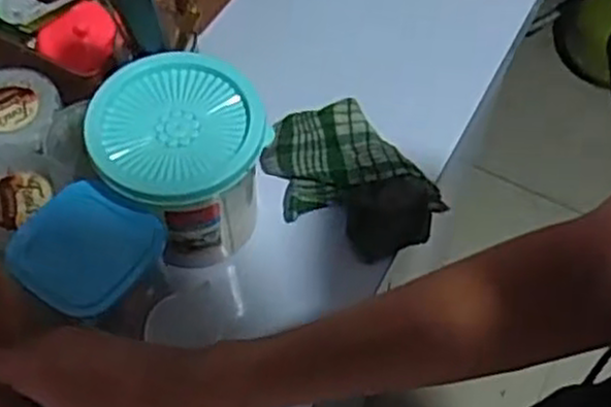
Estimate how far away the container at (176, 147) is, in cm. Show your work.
Opposite edges: (180, 52), (180, 267)
Physical span: about 18.1 cm
Apparent span = 267 - 52 = 215 px
Focal length: about 780 px
Depth = focal length * physical span / apparent span = 780 * 18.1 / 215 = 65.7 cm
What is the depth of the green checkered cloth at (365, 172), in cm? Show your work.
Opposite edges: (287, 114), (415, 246)
Physical span: about 16.8 cm
Apparent span = sqrt((415 - 287)^2 + (246 - 114)^2) = 184 px
Depth = focal length * physical span / apparent span = 780 * 16.8 / 184 = 71.2 cm
